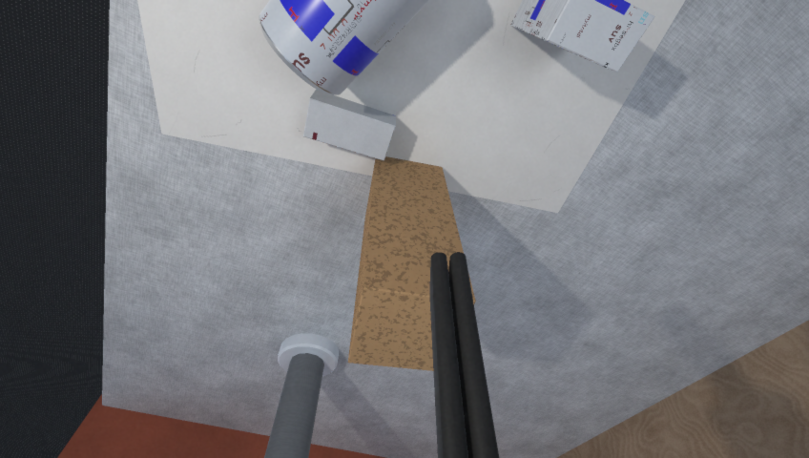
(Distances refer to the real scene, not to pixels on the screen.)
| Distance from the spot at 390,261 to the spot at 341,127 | 14.3cm |
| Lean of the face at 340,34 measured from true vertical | 75° |
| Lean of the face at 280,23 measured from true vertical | 56° |
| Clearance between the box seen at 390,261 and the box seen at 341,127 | 0.8cm |
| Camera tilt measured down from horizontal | 54° |
